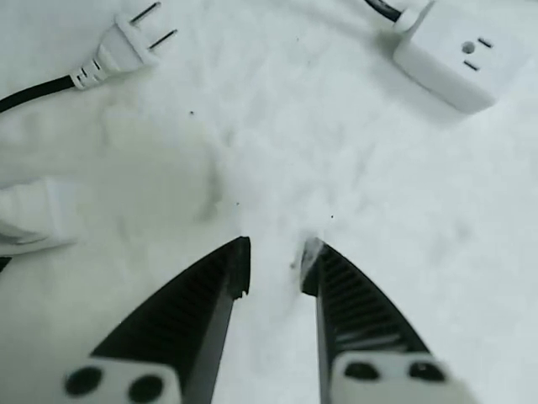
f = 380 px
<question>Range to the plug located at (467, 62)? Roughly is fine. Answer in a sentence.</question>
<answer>Relative to the camera, the plug located at (467, 62) sits at a depth of 161 millimeters.</answer>
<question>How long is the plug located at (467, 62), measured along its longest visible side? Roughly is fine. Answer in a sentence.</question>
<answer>Taking its longest dimension, the plug located at (467, 62) measures about 54 millimeters.</answer>
